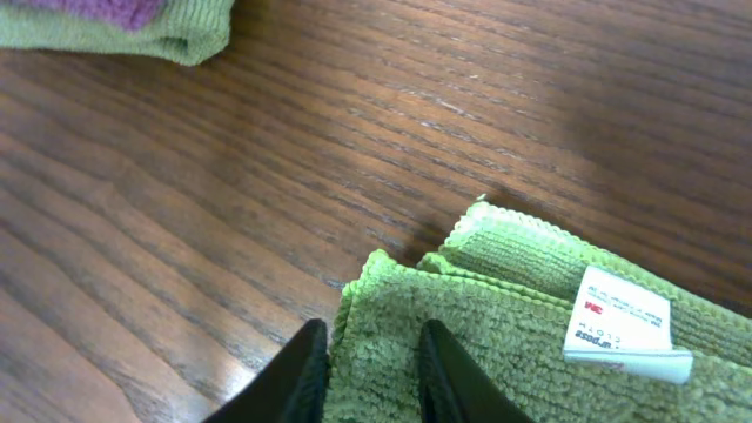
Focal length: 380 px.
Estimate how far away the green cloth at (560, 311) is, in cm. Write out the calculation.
Physical span ≈ 9.8 cm
Endpoints: (340, 311), (730, 311)
Apparent span = 730 - 340 = 390 px
Distance = focal length * physical span / apparent span = 380 * 9.8 / 390 = 9.5 cm
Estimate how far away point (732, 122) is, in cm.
10.7
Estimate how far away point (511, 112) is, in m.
0.117
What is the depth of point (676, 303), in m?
0.093
